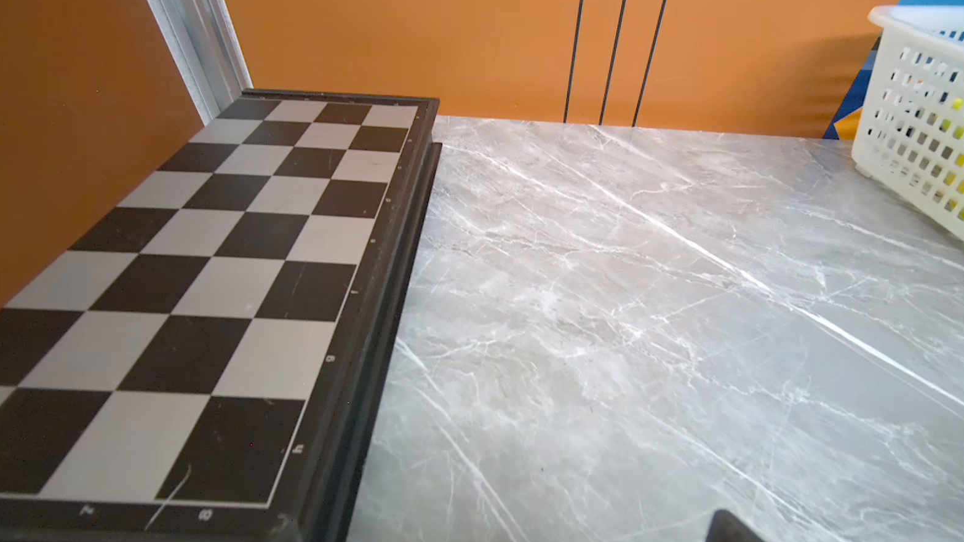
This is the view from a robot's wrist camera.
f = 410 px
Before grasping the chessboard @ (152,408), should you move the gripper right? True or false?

False

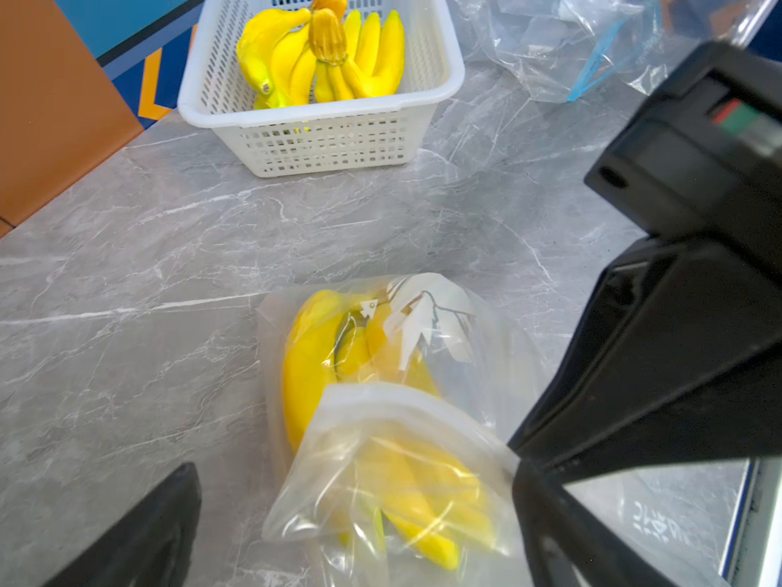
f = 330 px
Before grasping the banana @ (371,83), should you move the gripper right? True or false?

True

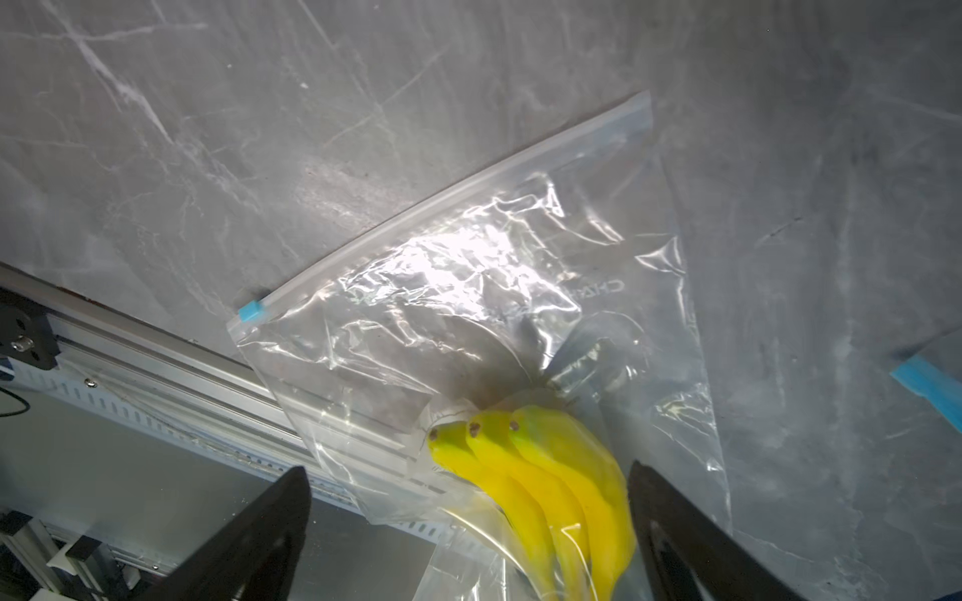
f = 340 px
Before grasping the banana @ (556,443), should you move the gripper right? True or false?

True

